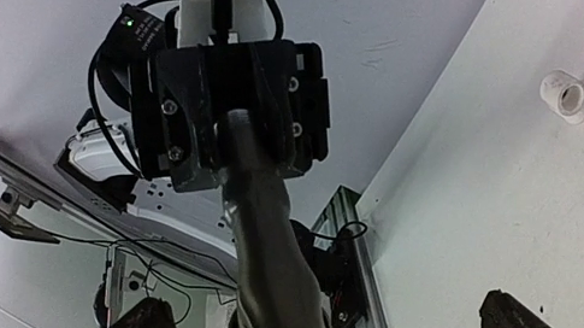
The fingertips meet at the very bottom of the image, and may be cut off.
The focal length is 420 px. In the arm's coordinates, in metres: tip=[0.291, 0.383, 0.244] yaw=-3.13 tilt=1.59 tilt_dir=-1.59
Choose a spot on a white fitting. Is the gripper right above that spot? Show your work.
White fitting: pixel (565, 94)
Where the gripper would land: (333, 321)
Offset right in the picture: about 0.079 m
Offset up in the picture: about 0.242 m
Picture right, in the arm's axes = (cos(yaw), sin(yaw)) = (cos(-3.13), sin(-3.13)) = (-1.000, -0.012)
Picture up, in the arm's axes = (-sin(yaw), cos(yaw)) = (0.012, -1.000)
Move = offset right * picture right + offset up * picture up = 0.079 * (-1.000, -0.012) + 0.242 * (0.012, -1.000) = (-0.076, -0.243) m
New position = tip + move = (0.291, 0.383) + (-0.076, -0.243) = (0.215, 0.140) m
Length of the move = sqrt((-0.076)^2 + (-0.243)^2) = 0.255 m
Lined up (within 0.02 m)? 0.255 >= 0.02, so no
